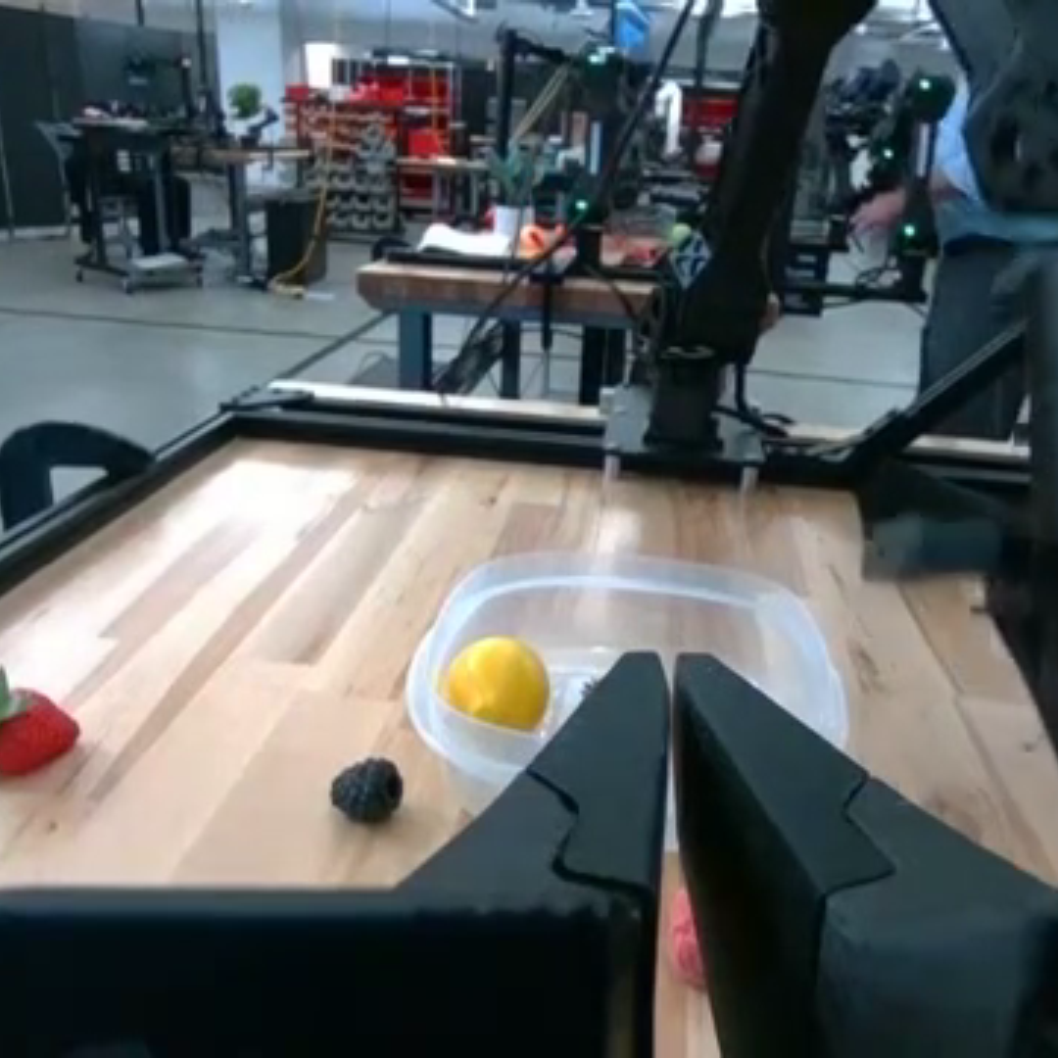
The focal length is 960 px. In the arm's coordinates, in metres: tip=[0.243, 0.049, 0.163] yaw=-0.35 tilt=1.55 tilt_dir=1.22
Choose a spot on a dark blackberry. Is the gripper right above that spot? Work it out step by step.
Dark blackberry: pixel (365, 792)
Going straight down, the gripper lands: below the image
Offset right in the image ≈ -0.089 m
Offset up in the image ≈ 0.200 m
Image right, in the arm's axes = (cos(yaw), sin(yaw)) = (cos(-0.35), sin(-0.35)) = (0.939, -0.343)
Image up, in the arm's axes = (-sin(yaw), cos(yaw)) = (0.343, 0.939)
Move = offset right × image right + offset up × image up = -0.089 × (0.939, -0.343) + 0.200 × (0.343, 0.939) = (-0.015, 0.218) m
Target = tip + move = (0.243, 0.049) + (-0.015, 0.218) = (0.228, 0.267) m
Length of the move = √((-0.015)² + 0.218²) = 0.219 m
Lined up (within 0.02 m)? 0.219 ≥ 0.02, so no
